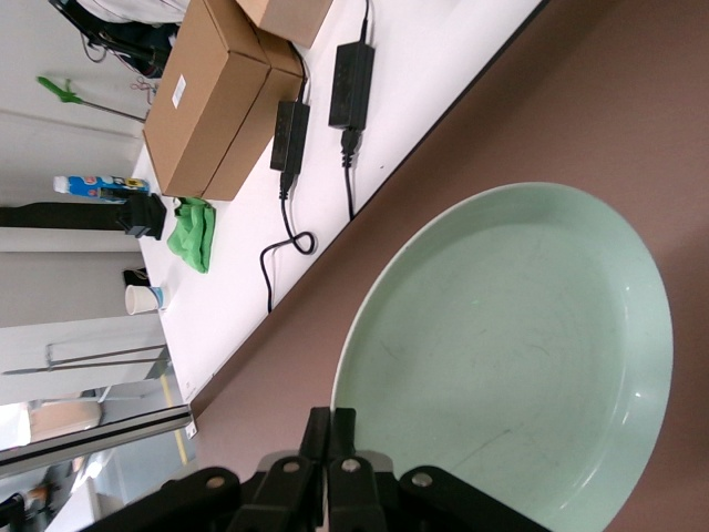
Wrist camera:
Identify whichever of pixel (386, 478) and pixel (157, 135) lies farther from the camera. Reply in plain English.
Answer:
Of pixel (386, 478) and pixel (157, 135), the more distant from the viewpoint is pixel (157, 135).
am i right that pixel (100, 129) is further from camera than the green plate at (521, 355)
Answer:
yes
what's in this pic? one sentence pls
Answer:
A wrist-camera view of a pale green plate on a brown surface next to a black gripper, with a white table holding boxes, cables and other clutter beyond it.
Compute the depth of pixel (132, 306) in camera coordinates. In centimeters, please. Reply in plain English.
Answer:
From the lens, pixel (132, 306) is about 101.3 centimeters away.
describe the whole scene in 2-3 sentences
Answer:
A black gripper reaches in from the bottom edge, beside a pale green plate on a brown surface. Beyond it is a white tabletop with cardboard boxes, two black power adapters with cables, a green cloth, a blue container with a white cap and a white cup. The view is turned sideways, and part of a room shows through what looks like a glass panel or doorway at the lower left.
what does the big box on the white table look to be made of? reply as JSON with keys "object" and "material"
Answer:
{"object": "box", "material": "cardboard"}
